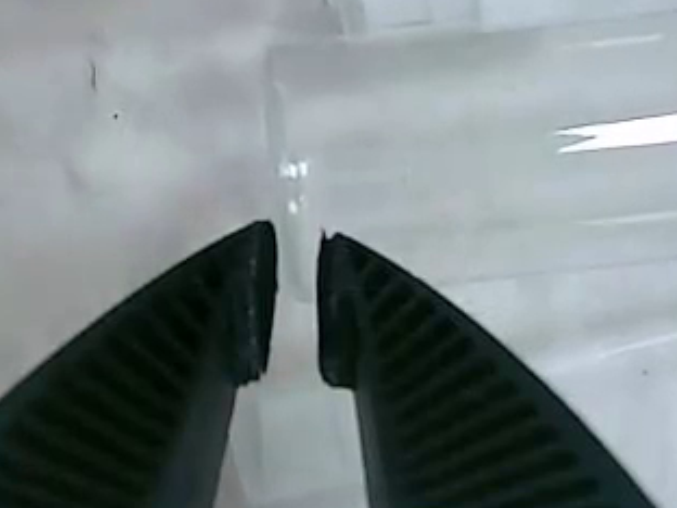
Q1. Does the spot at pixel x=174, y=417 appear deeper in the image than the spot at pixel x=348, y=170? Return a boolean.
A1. false

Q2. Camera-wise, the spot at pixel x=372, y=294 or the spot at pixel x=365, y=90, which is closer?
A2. the spot at pixel x=372, y=294

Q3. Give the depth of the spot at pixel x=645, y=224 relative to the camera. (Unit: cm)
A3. 18.1 centimetres

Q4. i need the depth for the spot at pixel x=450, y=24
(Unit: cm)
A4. 19.3 centimetres

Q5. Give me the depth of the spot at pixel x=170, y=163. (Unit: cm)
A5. 19.1 centimetres

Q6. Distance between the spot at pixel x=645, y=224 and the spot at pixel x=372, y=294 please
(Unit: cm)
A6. 7.2 centimetres

